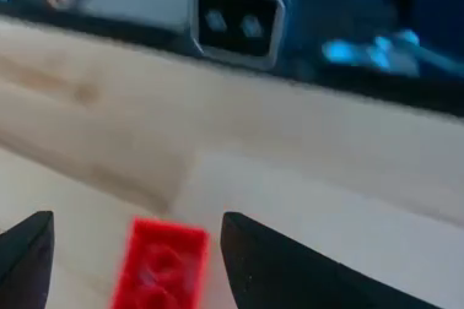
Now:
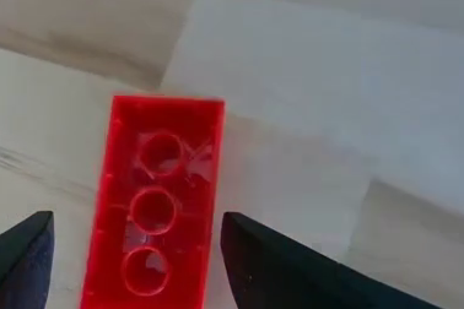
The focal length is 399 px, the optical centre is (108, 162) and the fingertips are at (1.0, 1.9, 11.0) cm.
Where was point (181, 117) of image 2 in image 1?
[179, 239]
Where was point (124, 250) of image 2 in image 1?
out of view
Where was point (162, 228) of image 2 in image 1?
out of view
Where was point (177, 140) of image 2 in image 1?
[176, 255]
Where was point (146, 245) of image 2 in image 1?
out of view
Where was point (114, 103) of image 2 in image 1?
[133, 223]
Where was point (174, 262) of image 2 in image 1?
out of view
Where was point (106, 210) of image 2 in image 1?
[120, 300]
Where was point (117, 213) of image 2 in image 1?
[128, 304]
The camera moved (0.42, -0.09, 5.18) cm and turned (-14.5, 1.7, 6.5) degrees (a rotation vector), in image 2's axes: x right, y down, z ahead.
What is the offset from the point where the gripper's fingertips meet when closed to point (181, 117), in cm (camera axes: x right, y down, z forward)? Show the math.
Match in image 1: (179, 239)
Lens distortion: small, but the shift is too small to rely on once the turn is undone
Depth ≈ 10.8 cm
Right of the camera = (x − centre x) × depth ÷ focal length = (181 − 108) × 10.8 ÷ 399 = 2.0 cm
Down from the camera = (y − centre y) × depth ÷ focal length = (117 − 162) × 10.8 ÷ 399 = -1.2 cm
From the fingertips = (right, down, depth) − fingertips = (2.0, -1.2, 10.8) − (1.0, 1.9, 11.0) = (1.0, -3.1, -0.2) cm
Would the fingertips close on that exact spot? no
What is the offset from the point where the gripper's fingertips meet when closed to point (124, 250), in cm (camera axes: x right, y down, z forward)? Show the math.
Match in image 1: out of view, so can't triangulate
Depth ≈ 10.5 cm
Right of the camera = (x − centre x) × depth ÷ focal length = (124 − 108) × 10.5 ÷ 399 = 0.4 cm
Down from the camera = (y − centre y) × depth ÷ focal length = (250 − 162) × 10.5 ÷ 399 = 2.3 cm
From the fingertips = (right, down, depth) − fingertips = (0.4, 2.3, 10.5) − (1.0, 1.9, 11.0) = (-0.6, 0.4, -0.5) cm
Would the fingertips close on that exact spot? yes
